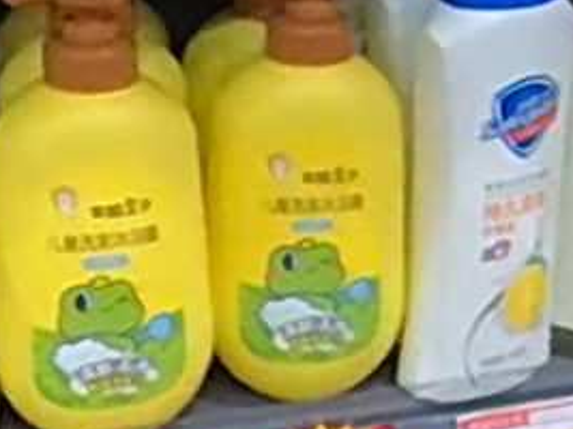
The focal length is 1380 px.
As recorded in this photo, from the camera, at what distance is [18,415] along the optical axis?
578 mm

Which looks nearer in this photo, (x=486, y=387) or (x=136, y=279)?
(x=136, y=279)

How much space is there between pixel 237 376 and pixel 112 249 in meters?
0.10

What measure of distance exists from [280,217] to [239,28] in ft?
0.32

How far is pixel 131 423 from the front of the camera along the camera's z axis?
1.903ft

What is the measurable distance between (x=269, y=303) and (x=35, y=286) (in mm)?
102

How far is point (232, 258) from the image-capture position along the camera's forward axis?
1.930 feet

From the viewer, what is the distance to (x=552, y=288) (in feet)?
2.07

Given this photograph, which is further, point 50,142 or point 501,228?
point 501,228

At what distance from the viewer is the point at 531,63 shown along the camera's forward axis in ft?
1.88

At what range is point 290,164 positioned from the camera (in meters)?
0.56

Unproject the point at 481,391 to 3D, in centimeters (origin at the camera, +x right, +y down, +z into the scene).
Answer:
(8.9, 8.1, 62.2)

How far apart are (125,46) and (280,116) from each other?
70 mm

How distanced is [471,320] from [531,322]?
0.136 ft

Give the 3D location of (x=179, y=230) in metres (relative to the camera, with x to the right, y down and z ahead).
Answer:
(-0.043, 0.006, 0.554)

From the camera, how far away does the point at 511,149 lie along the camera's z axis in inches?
22.74

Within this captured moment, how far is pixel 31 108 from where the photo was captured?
53.0 cm

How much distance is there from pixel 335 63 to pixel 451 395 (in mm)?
164

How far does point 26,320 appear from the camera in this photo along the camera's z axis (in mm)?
550

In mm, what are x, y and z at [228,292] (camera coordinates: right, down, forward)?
(-25, 34, 594)

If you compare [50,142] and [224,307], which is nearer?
[50,142]
